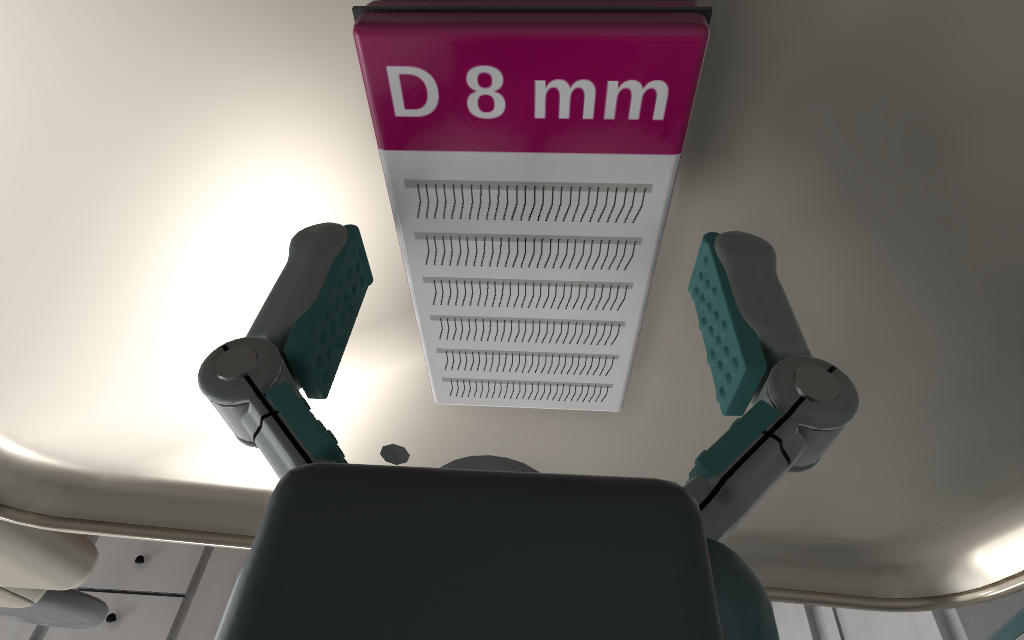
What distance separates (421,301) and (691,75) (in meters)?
0.080

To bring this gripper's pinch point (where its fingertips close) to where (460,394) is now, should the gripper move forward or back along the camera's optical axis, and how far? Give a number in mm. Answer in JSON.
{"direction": "forward", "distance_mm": 53}

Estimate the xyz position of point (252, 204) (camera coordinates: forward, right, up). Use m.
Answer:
(0.140, -0.065, 0.029)

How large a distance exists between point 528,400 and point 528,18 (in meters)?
0.109

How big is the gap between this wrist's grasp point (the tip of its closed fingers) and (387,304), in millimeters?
61

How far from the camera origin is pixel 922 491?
230mm

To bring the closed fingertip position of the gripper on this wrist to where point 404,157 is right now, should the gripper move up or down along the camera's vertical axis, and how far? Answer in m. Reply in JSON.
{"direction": "up", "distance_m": 0.018}

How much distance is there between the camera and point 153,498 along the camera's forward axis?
26.8cm

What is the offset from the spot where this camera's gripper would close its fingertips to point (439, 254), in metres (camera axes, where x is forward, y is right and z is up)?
(0.011, -0.020, 0.001)

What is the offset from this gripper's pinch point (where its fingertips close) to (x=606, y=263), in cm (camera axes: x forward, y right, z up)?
(1.0, 1.8, -0.1)

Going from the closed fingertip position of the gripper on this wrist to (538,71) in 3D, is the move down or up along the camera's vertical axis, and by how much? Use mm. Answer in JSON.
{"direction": "up", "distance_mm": 29}

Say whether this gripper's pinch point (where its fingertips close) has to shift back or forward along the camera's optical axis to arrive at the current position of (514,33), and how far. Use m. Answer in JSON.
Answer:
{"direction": "back", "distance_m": 0.027}

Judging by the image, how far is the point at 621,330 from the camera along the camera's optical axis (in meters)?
0.146

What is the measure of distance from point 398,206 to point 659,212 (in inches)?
2.18

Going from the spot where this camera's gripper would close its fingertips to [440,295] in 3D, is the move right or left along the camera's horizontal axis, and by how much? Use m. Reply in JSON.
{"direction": "left", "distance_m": 0.021}

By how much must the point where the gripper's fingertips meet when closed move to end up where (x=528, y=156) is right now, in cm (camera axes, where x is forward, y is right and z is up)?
(-1.0, 0.0, 1.8)

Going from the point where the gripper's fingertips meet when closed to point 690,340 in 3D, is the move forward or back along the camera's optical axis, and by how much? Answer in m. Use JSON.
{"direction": "forward", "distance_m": 0.049}

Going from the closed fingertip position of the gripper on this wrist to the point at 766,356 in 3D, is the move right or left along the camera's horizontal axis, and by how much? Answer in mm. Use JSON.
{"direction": "right", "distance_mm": 39}

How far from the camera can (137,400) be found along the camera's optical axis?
214mm

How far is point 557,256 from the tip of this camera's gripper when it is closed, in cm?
1.1
